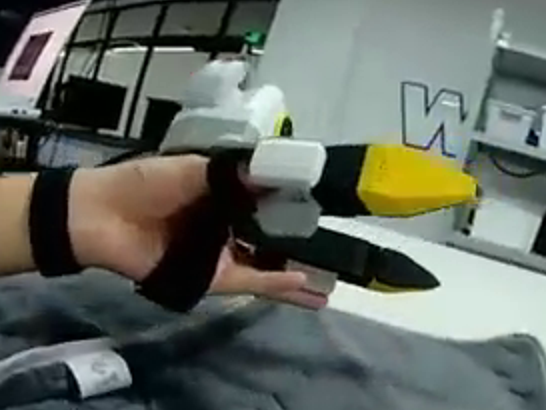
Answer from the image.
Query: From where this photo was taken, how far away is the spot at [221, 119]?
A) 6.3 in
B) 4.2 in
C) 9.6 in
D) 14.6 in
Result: C)
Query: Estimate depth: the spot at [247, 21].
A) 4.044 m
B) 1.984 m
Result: A)
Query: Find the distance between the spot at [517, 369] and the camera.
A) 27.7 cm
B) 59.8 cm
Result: A)
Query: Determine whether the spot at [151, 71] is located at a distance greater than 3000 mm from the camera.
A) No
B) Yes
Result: B)
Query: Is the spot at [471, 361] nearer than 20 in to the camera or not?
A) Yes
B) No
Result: A)
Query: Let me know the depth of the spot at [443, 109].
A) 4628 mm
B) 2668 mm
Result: B)
